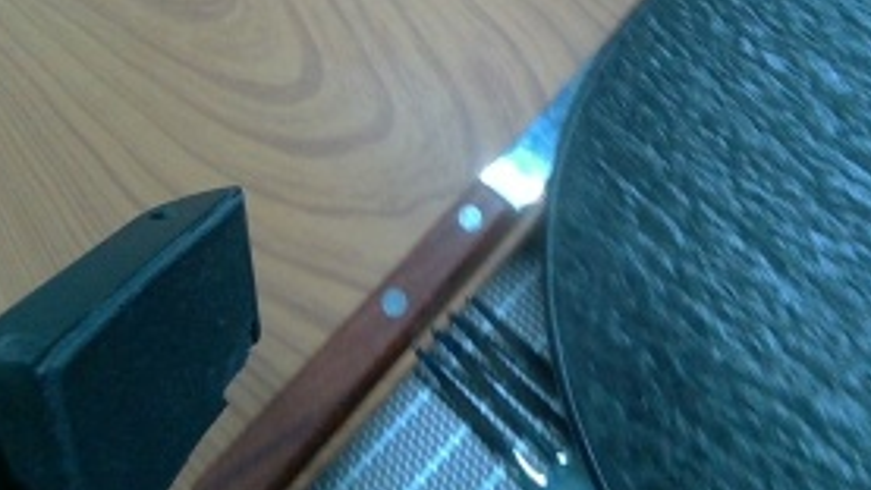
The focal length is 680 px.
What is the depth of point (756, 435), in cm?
13.9
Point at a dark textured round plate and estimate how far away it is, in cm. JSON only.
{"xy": [869, 183], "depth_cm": 15.9}
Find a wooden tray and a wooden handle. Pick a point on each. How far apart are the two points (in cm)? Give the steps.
Wooden tray: at (177, 29), depth ≈ 21.3 cm
Wooden handle: at (369, 365), depth ≈ 15.7 cm
Offset in the image plane ≈ 11.5 cm
Depth offset = 21.3 - 15.7 = 5.6 cm
Total distance = sqrt(offset in the image plane^2 + depth offset^2) = sqrt(11.5^2 + 5.6^2) = 12.8 cm
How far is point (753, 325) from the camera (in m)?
0.148
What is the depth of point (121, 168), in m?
0.196
